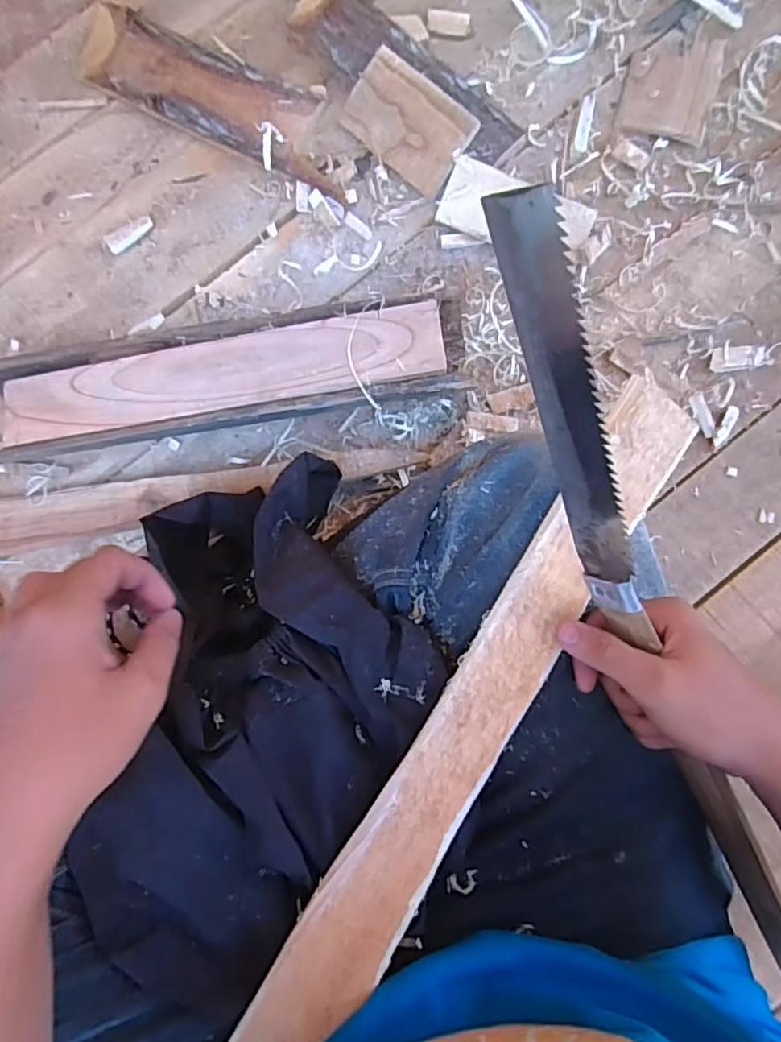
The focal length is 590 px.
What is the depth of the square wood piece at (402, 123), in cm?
55.2
